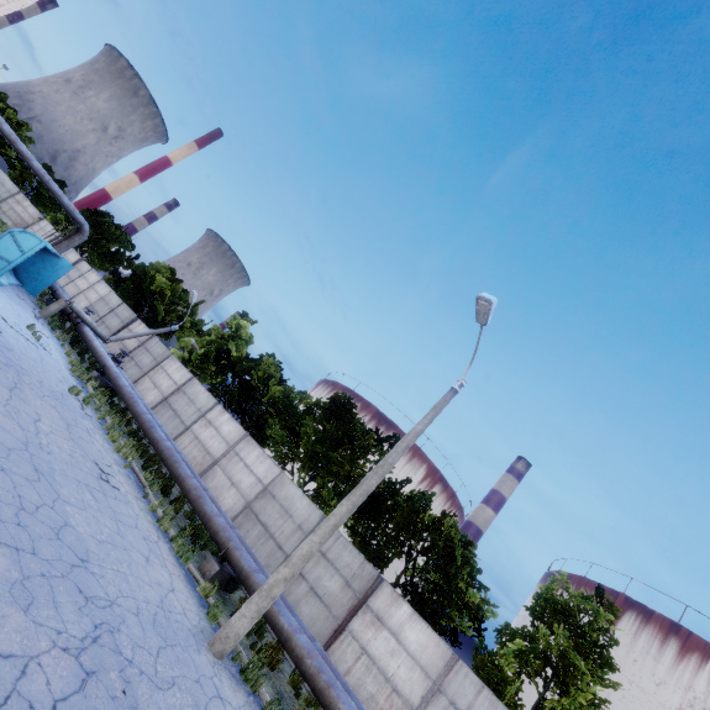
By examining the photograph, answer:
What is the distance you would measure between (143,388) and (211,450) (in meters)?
7.02

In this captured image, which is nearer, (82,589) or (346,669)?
(82,589)

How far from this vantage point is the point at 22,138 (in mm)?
46344

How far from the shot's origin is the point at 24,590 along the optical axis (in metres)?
5.26

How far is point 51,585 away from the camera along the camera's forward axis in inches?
228

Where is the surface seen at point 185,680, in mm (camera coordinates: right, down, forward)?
(-2941, 5644, 6871)

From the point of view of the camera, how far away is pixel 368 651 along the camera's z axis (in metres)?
12.0

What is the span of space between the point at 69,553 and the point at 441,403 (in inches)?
349

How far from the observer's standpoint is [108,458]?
1246 centimetres

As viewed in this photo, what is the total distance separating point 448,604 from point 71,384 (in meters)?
17.2

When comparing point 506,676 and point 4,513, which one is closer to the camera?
point 4,513

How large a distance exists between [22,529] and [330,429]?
43.0ft

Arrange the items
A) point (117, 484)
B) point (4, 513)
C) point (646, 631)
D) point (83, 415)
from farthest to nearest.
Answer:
point (646, 631)
point (83, 415)
point (117, 484)
point (4, 513)

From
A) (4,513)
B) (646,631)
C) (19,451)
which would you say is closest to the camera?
(4,513)

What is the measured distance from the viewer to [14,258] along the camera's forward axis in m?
18.1

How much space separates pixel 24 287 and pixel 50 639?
24740 mm

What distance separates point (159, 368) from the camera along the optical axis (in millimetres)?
22916

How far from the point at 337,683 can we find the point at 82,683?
6499mm

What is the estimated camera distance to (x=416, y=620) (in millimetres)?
12218

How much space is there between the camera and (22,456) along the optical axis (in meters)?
7.96

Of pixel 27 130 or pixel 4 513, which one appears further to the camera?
pixel 27 130

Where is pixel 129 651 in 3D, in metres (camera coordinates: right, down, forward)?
(-3.53, 4.62, 6.17)

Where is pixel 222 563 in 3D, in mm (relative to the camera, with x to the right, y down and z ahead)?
(-4103, 6445, 12233)
